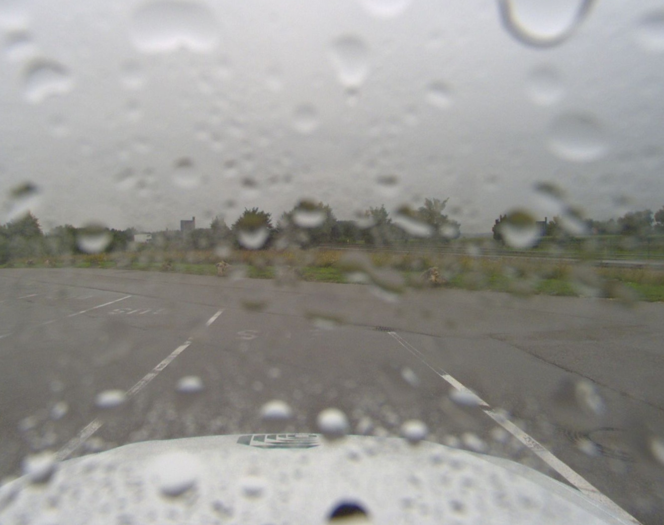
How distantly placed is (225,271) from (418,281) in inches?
399

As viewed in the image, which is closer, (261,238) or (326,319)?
(326,319)

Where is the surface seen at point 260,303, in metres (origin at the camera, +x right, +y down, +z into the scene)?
(-2.05, 1.13, 13.46)

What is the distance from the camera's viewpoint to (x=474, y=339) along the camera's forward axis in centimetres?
827

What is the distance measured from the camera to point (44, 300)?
14.2m

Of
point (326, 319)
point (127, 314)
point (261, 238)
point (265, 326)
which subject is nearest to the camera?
point (265, 326)

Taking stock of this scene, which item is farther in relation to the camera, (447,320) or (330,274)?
(330,274)

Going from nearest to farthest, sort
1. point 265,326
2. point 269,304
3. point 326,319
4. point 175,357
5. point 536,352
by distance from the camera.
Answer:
point 175,357 < point 536,352 < point 265,326 < point 326,319 < point 269,304

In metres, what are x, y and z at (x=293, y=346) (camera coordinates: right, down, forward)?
(-0.64, 1.32, 7.79)

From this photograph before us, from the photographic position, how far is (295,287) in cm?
1719

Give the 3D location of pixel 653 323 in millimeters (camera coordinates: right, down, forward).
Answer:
(5501, 1037, 9298)

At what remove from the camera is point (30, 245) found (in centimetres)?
6747

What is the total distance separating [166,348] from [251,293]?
8.42 meters

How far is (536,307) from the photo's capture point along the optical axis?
38.6 feet

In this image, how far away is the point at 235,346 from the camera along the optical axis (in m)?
7.72

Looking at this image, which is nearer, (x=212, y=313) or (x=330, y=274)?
(x=212, y=313)

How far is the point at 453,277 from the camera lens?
17.4 metres

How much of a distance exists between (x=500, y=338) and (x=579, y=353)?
1.31m

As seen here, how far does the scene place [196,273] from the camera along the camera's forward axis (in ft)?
80.0

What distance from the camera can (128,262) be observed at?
30.6m

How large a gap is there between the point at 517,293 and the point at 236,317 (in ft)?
26.6

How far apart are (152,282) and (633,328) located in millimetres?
17416

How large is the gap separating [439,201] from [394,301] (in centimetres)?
5754
